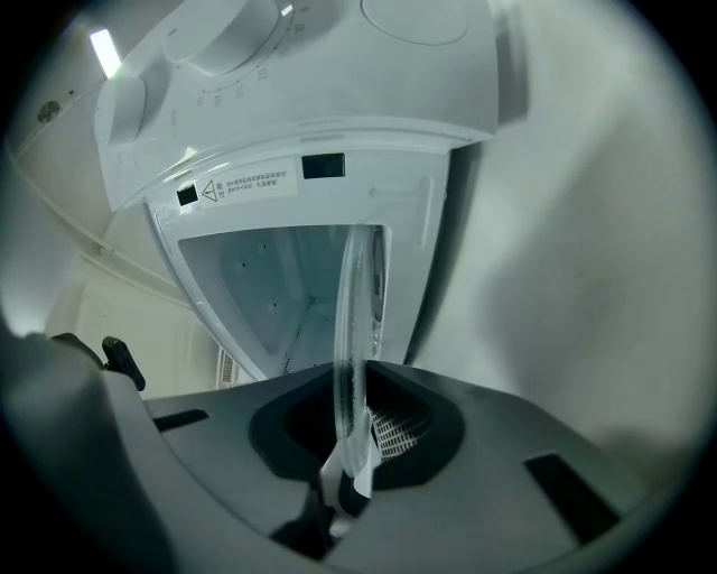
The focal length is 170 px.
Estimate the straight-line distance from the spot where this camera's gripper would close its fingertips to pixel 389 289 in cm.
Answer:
5.7

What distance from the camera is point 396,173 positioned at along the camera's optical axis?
76 millimetres

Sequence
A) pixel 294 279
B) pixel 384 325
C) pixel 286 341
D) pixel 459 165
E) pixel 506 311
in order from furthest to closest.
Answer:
pixel 294 279 → pixel 286 341 → pixel 384 325 → pixel 459 165 → pixel 506 311

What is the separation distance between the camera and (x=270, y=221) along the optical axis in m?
0.09

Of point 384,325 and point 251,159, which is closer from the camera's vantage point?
point 251,159

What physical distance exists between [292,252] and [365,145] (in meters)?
0.33

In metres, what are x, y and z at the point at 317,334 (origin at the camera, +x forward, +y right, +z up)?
(0.377, -0.101, -0.119)

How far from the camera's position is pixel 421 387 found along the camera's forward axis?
71 mm

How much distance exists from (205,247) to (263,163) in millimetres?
116

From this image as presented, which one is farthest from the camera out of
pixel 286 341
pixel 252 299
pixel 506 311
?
pixel 286 341

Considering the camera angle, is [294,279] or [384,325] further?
[294,279]

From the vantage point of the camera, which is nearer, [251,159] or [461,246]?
[251,159]

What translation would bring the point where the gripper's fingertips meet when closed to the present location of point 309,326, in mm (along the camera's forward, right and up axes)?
(284, -116, -51)

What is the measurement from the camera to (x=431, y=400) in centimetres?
6.1

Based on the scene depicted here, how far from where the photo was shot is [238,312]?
186 millimetres

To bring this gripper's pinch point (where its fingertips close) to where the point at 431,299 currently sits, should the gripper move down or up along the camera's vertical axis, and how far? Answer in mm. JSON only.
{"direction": "up", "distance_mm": 38}

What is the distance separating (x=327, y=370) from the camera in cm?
9.0

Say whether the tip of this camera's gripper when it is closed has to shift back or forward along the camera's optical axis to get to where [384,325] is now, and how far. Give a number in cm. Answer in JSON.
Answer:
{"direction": "forward", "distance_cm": 3.5}

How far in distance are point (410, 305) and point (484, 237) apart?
0.235 feet

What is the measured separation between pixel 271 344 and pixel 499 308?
1.046 feet

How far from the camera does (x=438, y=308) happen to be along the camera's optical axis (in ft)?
0.46

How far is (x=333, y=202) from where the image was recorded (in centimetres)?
8.5

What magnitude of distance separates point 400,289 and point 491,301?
0.06m

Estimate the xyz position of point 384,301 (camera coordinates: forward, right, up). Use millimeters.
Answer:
(127, 18, -13)

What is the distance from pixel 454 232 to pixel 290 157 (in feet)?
0.37

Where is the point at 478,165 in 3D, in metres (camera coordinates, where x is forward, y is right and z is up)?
(0.073, 0.067, 0.067)

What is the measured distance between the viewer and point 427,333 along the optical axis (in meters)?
0.17
